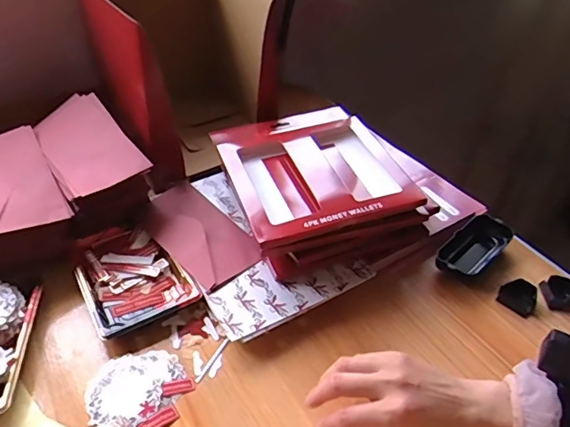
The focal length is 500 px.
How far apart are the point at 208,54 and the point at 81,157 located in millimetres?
315

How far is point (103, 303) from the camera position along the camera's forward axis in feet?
1.825

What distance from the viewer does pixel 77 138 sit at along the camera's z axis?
2.130 ft

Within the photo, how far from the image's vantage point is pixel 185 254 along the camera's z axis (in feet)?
1.911

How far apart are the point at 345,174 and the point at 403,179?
0.070 meters

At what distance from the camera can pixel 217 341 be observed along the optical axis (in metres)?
0.523

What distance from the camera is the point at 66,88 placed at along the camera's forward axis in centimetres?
78.0

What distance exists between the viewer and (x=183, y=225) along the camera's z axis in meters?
0.609

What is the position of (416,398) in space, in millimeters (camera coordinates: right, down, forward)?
(105, 148, 395)

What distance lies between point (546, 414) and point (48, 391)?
1.464 feet

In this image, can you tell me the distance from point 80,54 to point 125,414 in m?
0.554

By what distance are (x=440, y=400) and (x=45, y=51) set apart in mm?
708

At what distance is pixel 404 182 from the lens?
0.577m

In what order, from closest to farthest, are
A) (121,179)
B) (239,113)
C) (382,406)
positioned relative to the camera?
(382,406) < (121,179) < (239,113)

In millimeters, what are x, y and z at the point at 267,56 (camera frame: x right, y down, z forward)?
(-22, -208, 658)

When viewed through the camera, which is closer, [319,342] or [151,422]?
[151,422]

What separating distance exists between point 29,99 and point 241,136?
1.157 feet

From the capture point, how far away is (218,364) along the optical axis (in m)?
0.501

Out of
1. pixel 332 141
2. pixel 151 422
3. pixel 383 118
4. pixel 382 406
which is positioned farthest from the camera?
pixel 383 118

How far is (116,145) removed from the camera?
2.071 ft

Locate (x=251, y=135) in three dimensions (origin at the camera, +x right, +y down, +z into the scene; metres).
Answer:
(-0.047, -0.108, 0.694)

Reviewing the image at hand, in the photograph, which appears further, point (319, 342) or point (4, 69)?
point (4, 69)

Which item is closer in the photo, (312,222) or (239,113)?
(312,222)
